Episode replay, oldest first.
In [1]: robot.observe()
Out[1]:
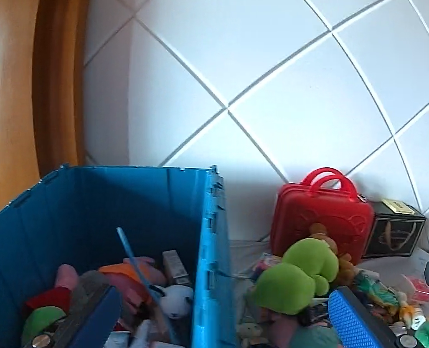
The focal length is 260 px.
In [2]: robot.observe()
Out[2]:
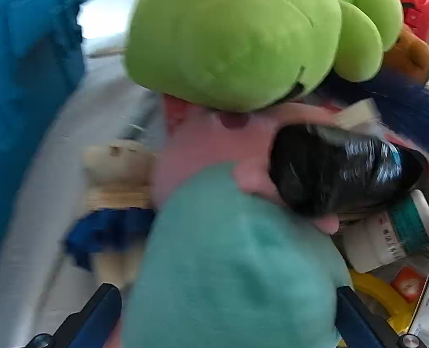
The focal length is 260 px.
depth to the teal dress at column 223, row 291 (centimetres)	7.6
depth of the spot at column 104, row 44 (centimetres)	40.7
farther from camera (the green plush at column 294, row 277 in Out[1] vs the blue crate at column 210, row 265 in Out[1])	green plush
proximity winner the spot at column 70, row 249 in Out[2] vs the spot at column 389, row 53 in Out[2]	spot at column 70, row 249 in Out[2]
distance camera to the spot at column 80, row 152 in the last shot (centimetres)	21.8
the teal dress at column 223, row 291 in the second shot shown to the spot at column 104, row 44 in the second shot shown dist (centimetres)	48.4
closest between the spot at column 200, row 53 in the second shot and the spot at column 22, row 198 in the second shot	spot at column 200, row 53 in the second shot
